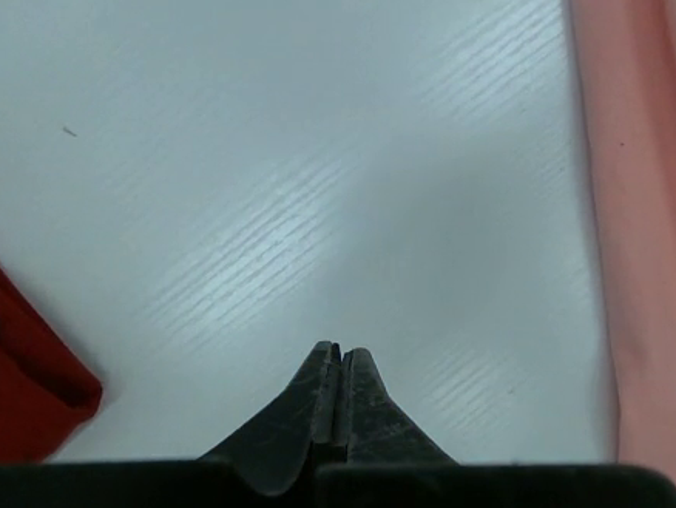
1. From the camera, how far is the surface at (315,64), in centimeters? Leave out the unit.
26.6
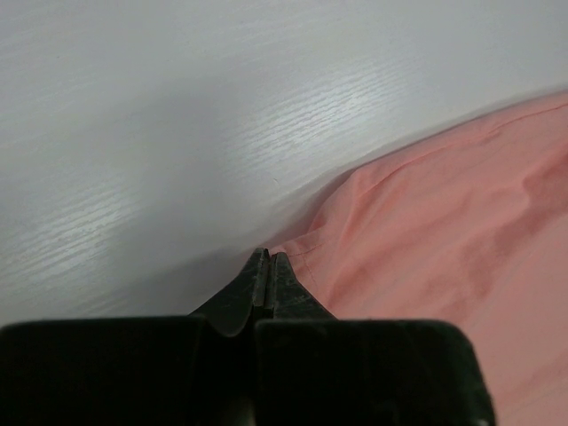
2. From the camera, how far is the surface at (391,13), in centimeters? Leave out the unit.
17.6
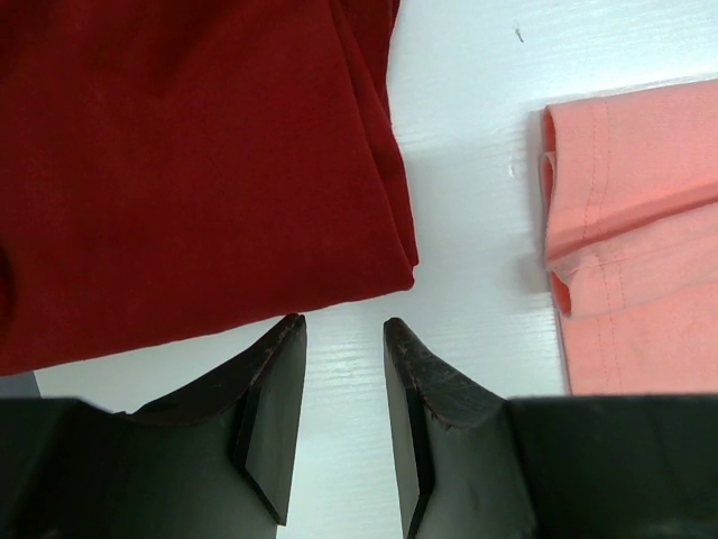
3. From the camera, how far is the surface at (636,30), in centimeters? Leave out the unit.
19.2
